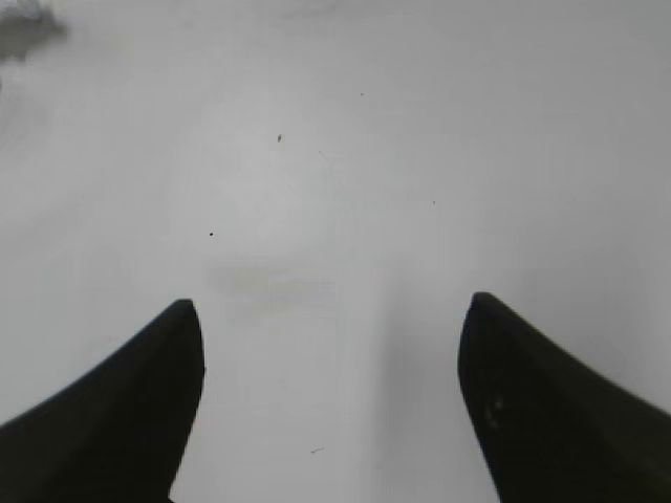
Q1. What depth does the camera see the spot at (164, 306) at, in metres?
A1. Around 0.293 metres

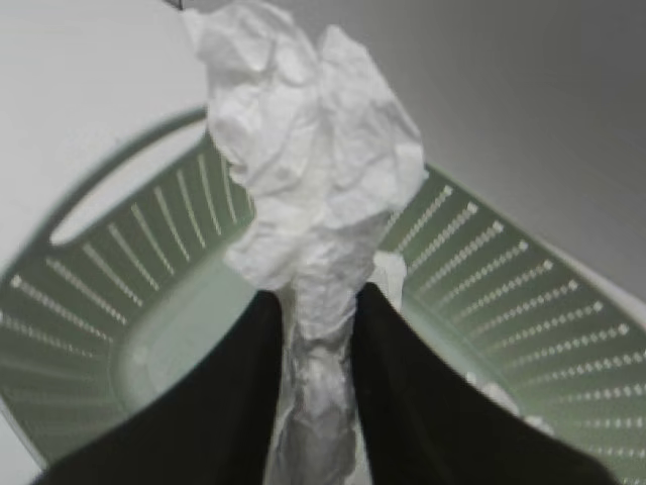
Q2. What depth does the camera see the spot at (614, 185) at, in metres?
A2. Around 0.217 metres

